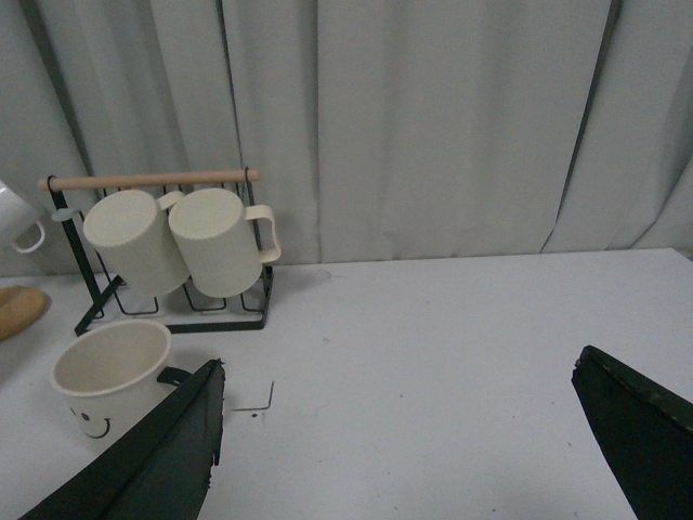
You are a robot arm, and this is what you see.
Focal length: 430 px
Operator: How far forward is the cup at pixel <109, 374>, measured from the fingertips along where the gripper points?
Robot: Roughly 214mm ahead of the tips.
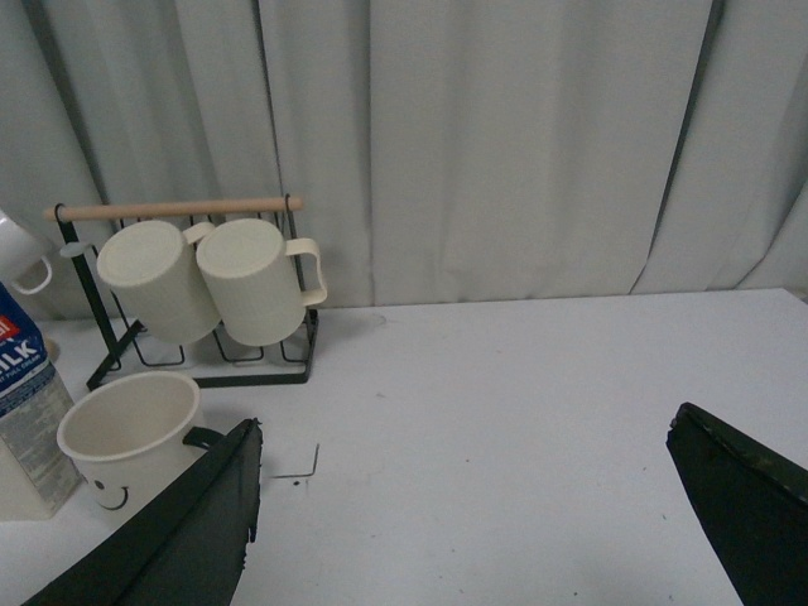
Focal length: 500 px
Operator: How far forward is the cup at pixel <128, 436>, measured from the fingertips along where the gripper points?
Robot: Roughly 213mm ahead of the tips.
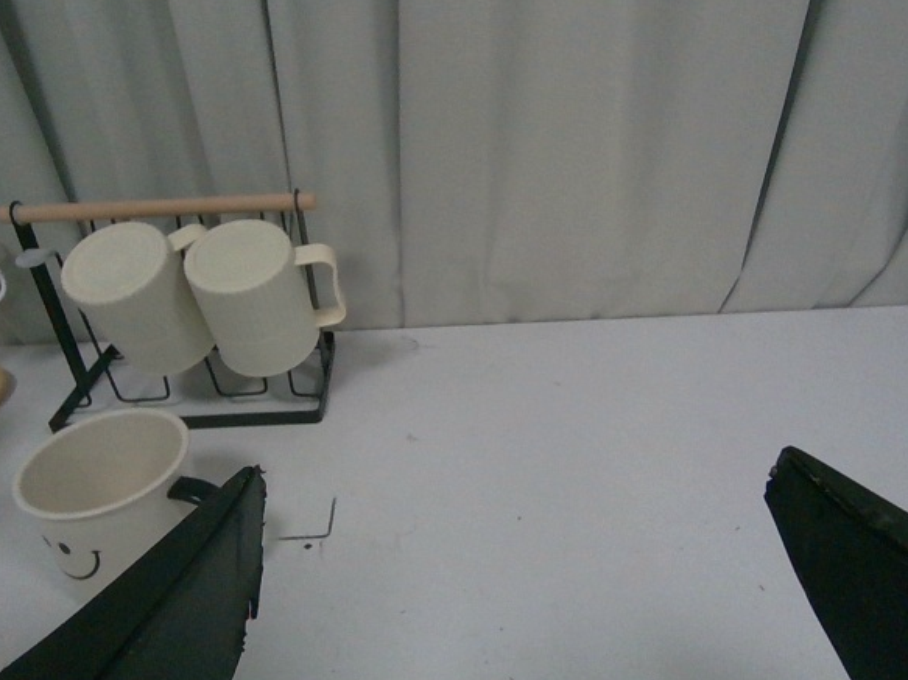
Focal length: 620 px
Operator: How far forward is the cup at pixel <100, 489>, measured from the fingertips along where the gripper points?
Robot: Roughly 212mm ahead of the tips.
